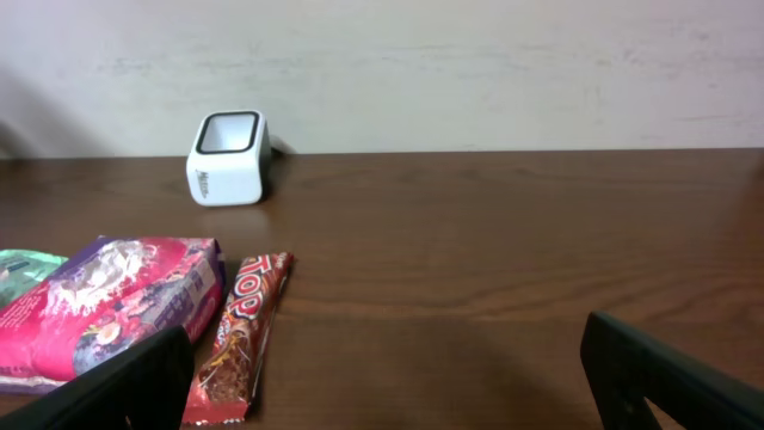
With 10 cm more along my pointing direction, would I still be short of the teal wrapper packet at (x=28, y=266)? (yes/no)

yes

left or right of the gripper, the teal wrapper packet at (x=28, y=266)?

left

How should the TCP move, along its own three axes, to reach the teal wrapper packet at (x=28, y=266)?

30.4 cm to the left, 10.8 cm down and 20.8 cm forward

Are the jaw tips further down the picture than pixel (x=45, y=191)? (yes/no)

yes

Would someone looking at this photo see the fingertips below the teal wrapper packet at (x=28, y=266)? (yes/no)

yes

